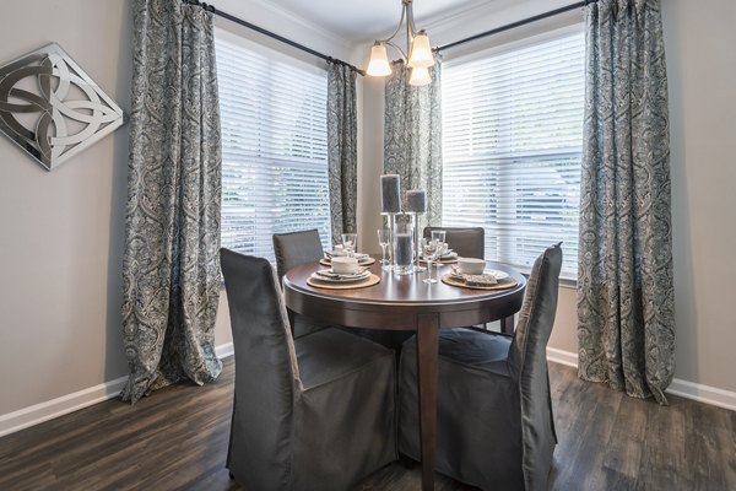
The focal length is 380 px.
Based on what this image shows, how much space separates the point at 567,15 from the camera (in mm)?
2654

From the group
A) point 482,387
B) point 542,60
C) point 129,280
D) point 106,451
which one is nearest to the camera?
point 482,387

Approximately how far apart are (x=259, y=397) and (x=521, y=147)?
261 centimetres

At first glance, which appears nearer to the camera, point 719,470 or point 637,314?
point 719,470

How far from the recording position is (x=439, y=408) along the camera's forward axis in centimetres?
160

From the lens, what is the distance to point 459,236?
265 centimetres

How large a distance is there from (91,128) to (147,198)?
464 millimetres

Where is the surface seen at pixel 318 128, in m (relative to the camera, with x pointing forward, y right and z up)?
(3.59, -0.47, 1.11)

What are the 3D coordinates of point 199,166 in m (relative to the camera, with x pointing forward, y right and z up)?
(2.44, -1.09, 0.51)

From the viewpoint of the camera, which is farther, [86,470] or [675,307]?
[675,307]

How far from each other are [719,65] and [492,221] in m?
1.62

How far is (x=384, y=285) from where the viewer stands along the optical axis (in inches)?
66.6

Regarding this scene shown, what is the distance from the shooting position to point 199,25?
2.42m

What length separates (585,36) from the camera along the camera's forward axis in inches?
96.3

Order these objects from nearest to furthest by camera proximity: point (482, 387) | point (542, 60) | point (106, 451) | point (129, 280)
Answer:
point (482, 387) → point (106, 451) → point (129, 280) → point (542, 60)

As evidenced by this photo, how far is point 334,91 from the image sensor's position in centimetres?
349

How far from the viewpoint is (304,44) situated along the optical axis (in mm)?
3379

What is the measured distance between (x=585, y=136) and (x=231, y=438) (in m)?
2.65

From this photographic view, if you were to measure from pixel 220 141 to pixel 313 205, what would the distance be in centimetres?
114

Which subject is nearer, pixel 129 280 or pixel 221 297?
pixel 129 280

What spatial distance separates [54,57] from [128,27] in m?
0.47

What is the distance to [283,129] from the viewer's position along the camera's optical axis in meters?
3.28

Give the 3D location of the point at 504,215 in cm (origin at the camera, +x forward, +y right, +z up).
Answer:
(310, 112, 25)
